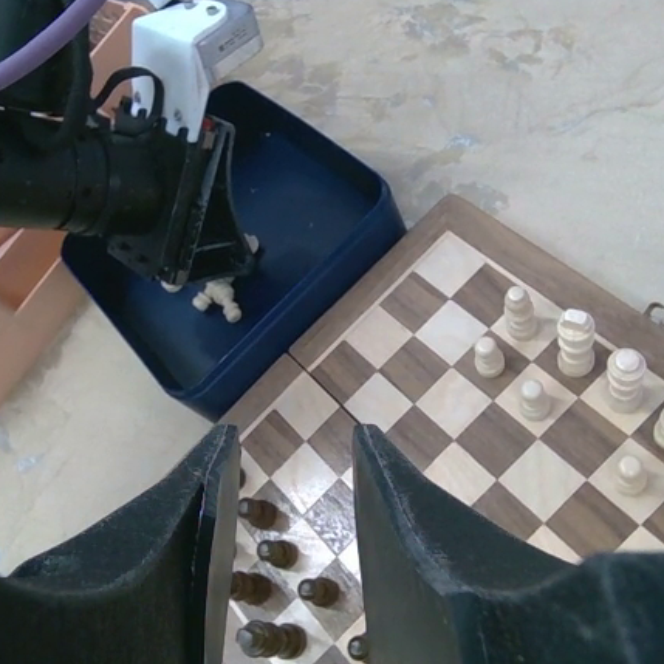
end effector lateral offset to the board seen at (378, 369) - right 0.05 m
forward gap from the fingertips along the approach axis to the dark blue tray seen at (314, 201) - 0.31 m
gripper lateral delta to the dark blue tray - right 0.01 m
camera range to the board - 0.39 m
